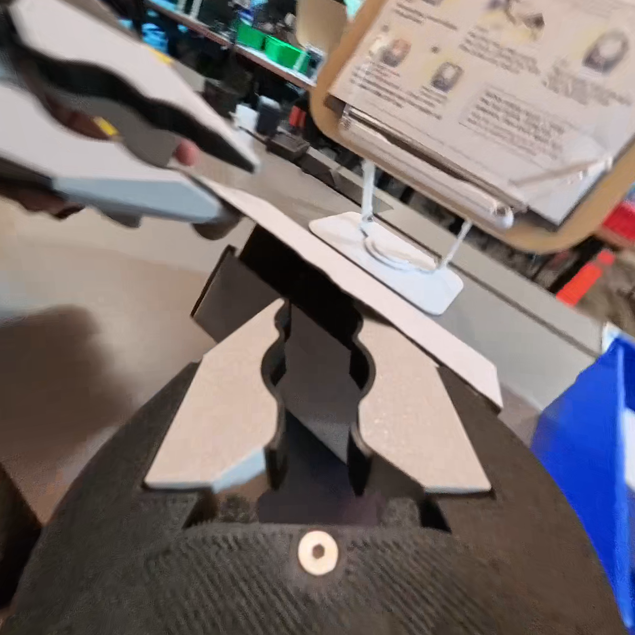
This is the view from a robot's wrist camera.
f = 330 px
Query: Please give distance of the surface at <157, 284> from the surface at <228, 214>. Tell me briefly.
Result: It's about 16.5 cm.
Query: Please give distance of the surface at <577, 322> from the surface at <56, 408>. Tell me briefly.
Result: It's about 72.8 cm.
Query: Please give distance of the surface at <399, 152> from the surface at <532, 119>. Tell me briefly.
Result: It's about 12.3 cm.
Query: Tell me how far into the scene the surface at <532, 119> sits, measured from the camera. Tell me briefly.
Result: The depth is 31.2 cm.
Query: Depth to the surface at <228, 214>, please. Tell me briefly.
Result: Looks like 14.8 cm.
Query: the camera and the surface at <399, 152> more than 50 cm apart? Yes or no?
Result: No
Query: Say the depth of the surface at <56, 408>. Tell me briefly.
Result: That's 18.0 cm.
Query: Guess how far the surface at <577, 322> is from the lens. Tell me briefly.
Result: It's roughly 57.8 cm from the lens.
